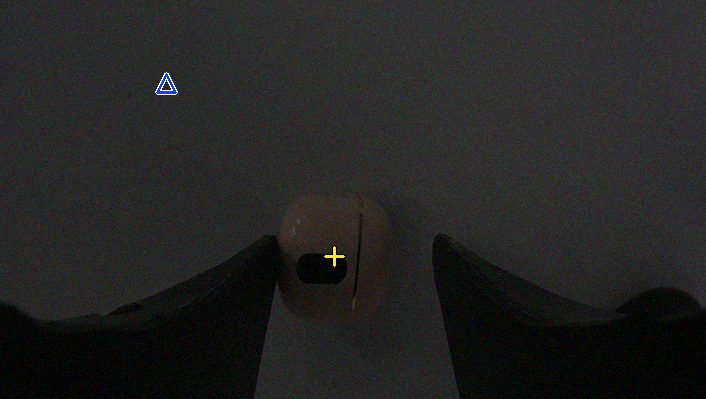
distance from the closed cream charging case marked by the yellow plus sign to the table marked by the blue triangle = 4 in
